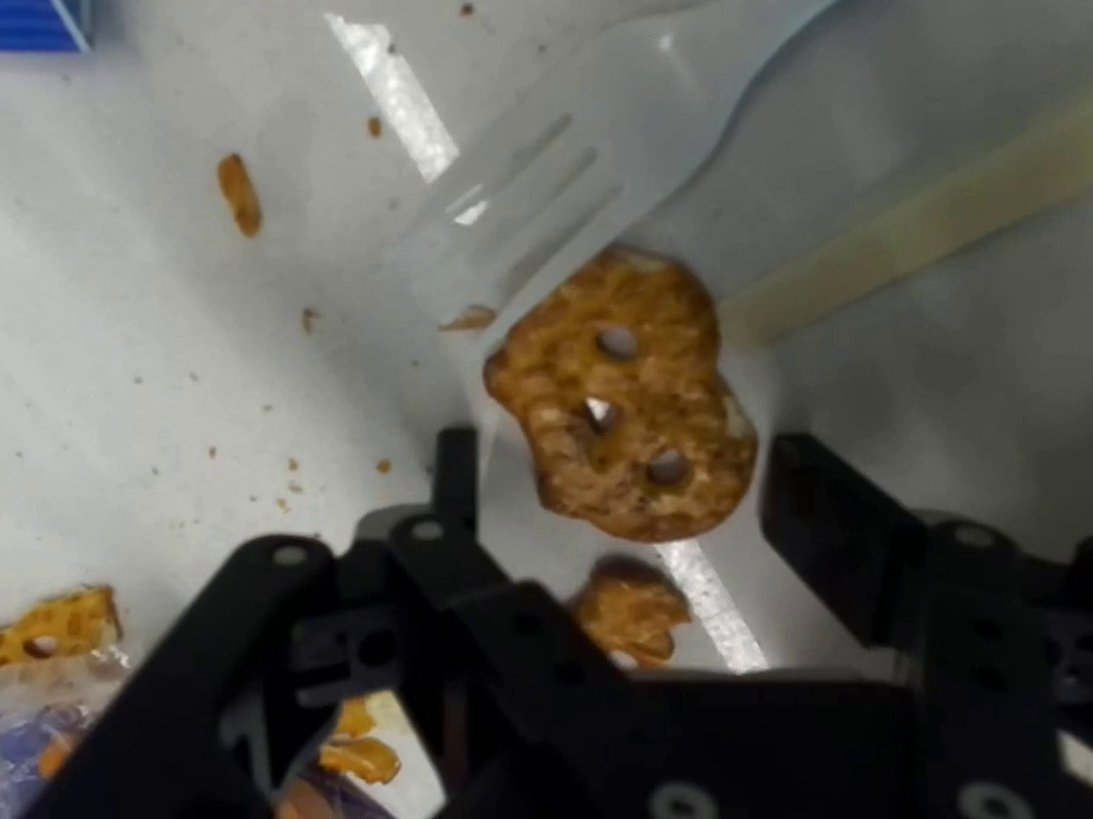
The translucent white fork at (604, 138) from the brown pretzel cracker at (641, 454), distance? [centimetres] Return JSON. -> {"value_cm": 5.7}
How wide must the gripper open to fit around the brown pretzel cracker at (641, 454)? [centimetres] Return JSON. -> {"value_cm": 3.7}
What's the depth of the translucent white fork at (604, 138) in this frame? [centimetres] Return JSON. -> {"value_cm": 14.0}
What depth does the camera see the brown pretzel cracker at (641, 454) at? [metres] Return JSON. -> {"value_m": 0.160}
